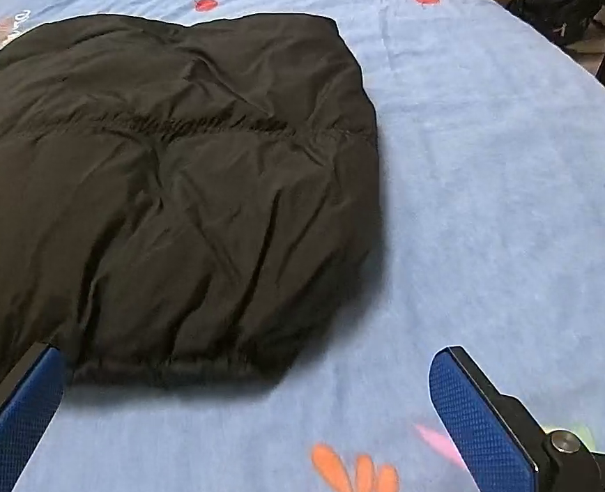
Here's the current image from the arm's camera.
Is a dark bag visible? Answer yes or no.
yes
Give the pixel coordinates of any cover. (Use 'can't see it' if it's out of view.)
(553,202)
